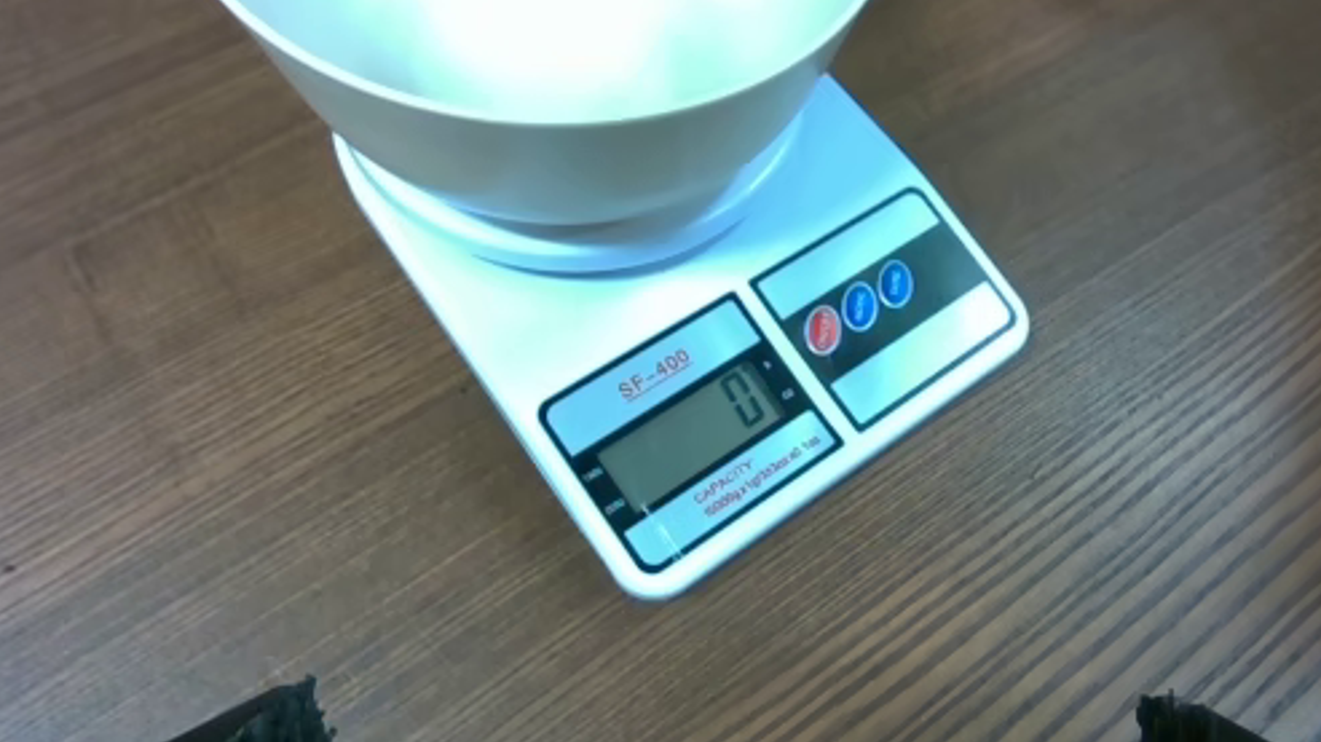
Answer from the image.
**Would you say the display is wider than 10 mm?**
Yes

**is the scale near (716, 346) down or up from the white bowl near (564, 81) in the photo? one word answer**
down

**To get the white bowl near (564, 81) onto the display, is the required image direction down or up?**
down

